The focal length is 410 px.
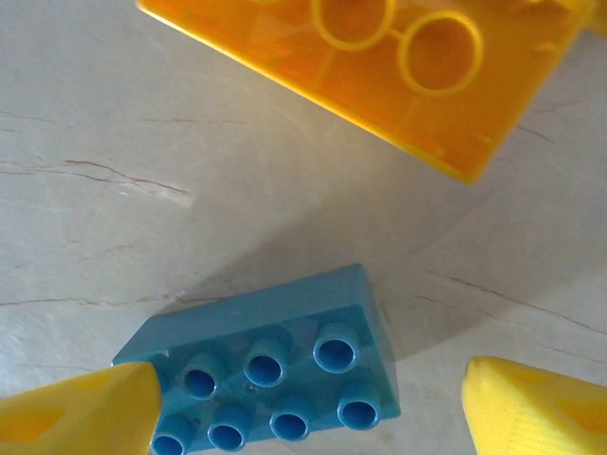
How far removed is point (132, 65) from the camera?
93mm

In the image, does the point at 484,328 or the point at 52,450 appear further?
the point at 484,328

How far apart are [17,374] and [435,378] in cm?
12.9

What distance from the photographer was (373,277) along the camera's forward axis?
10.3 cm

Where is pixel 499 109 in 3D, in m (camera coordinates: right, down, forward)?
(0.032, -0.019, 0.067)

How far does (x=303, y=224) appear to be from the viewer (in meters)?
0.101

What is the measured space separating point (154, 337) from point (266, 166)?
0.051 meters

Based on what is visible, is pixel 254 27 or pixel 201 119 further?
pixel 201 119

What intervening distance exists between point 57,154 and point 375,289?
8.7cm

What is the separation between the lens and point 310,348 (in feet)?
0.292

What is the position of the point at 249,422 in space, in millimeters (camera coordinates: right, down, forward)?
(-13, 46, 97)

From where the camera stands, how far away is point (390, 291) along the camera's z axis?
0.104 m

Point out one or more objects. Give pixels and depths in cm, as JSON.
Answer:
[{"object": "upside-down orange lego", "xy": [369, 46], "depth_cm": 6.7}, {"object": "blue eight-stud lego", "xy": [275, 374], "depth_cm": 8.9}]

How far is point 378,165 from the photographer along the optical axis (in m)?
0.094

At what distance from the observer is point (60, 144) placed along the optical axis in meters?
0.101

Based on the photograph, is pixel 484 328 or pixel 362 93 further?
pixel 484 328

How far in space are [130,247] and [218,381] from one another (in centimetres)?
4.4

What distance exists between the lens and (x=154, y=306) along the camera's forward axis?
4.51 inches
